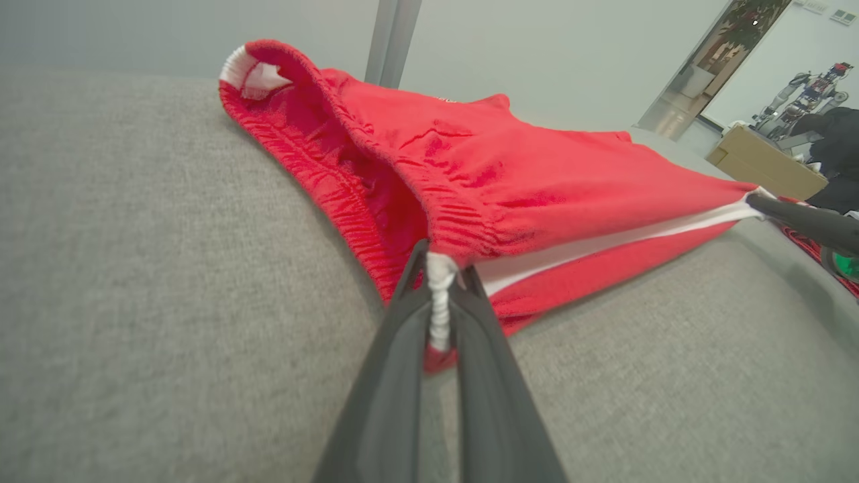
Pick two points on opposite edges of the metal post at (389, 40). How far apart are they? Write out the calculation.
True size ≈ 6.5 cm
Opposite edges: (372, 36), (409, 45)
Size in the image = √((409 − 372)² + (45 − 36)²) = 38 px
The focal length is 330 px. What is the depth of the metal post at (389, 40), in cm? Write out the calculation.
Depth = focal length × true size ÷ size in the image = 330 × 6.5 ÷ 38 = 56.4 cm
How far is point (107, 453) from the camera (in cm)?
6.7
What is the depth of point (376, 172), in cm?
14.9
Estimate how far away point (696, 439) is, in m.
0.118
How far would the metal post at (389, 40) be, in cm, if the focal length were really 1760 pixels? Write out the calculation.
Depth = focal length × true size ÷ size in the image = 1760 × 6.5 ÷ 38 = 301.1 cm
